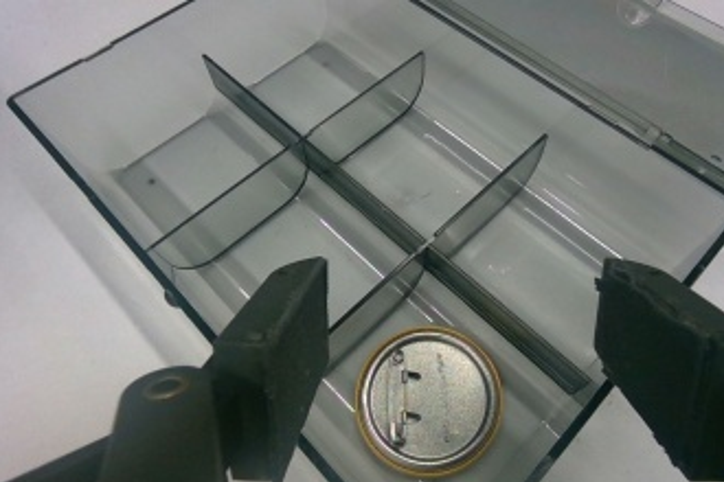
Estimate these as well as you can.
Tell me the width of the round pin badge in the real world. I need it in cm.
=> 4.3
